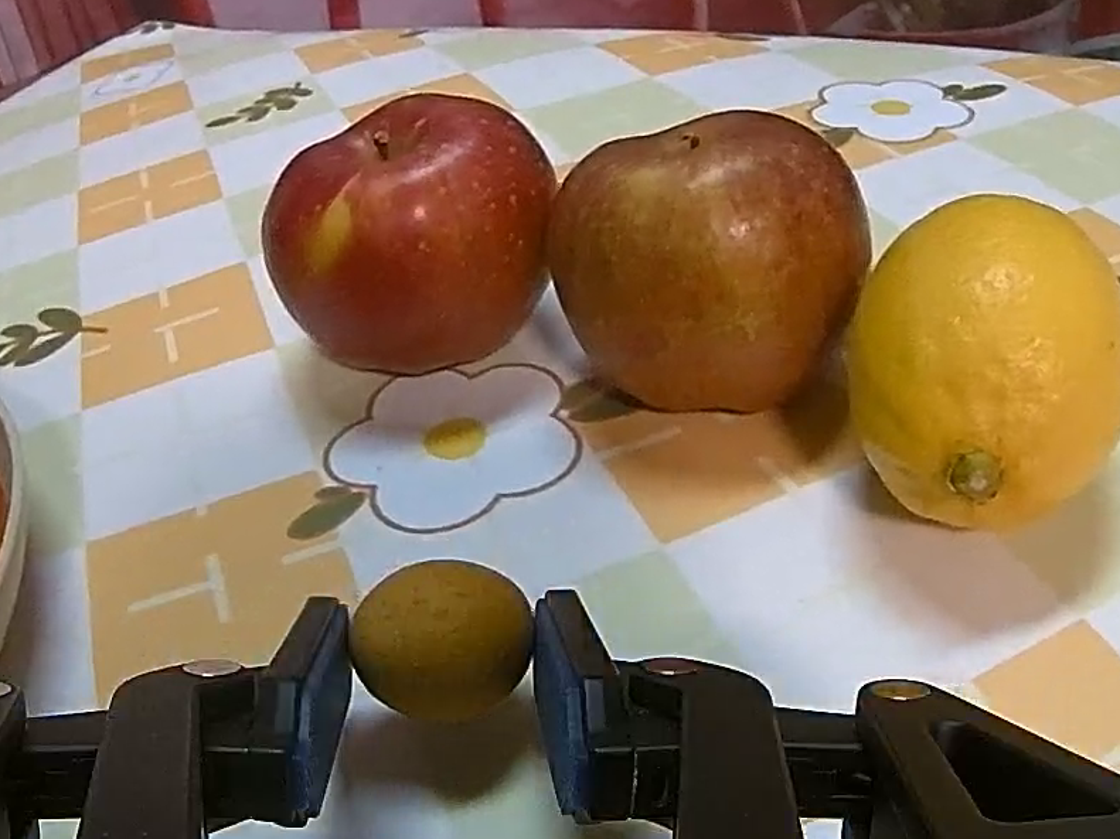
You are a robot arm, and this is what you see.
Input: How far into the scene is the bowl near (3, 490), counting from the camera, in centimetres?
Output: It's roughly 20.9 centimetres from the lens.
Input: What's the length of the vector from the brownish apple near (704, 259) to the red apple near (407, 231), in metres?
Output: Best guess: 0.062 metres.
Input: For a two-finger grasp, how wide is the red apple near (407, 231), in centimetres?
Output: Something like 6.6 centimetres.
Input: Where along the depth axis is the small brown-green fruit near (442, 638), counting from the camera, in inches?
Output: About 5.2 inches.
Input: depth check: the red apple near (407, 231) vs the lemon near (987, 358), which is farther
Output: I'd go with the red apple.
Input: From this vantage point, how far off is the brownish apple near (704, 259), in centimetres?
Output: It's roughly 18.7 centimetres from the lens.
